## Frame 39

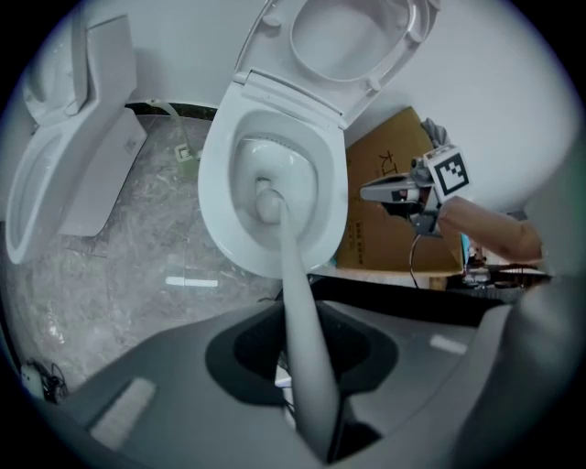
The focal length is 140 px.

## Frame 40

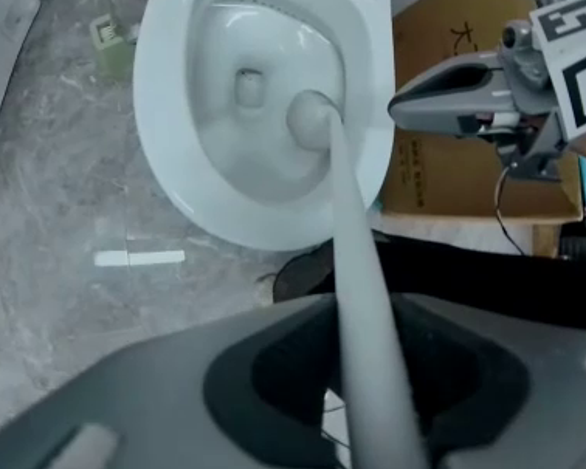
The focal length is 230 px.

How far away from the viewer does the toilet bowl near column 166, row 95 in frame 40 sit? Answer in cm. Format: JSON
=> {"estimate_cm": 19.4}
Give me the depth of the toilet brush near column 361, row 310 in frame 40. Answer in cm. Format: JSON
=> {"estimate_cm": 9.4}
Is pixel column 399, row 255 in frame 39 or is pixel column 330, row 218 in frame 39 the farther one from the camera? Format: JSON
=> {"estimate": "pixel column 399, row 255 in frame 39"}
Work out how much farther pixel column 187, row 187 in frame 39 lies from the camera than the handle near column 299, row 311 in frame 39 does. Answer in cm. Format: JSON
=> {"estimate_cm": 44.2}
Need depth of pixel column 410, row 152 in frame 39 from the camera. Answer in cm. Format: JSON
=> {"estimate_cm": 45.8}
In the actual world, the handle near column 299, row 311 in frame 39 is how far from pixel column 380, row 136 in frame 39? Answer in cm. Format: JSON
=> {"estimate_cm": 90.3}
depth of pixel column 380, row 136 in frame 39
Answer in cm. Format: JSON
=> {"estimate_cm": 59.4}
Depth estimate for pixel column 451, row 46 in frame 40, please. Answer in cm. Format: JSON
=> {"estimate_cm": 42.7}
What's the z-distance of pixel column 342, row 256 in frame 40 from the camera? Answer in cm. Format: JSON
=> {"estimate_cm": 11.6}
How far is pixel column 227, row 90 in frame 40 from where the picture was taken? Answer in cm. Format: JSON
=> {"estimate_cm": 43.0}
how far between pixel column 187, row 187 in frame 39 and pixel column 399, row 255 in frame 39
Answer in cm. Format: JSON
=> {"estimate_cm": 100.2}
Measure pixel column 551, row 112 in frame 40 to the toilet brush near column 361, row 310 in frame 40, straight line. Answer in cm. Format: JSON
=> {"estimate_cm": 16.2}
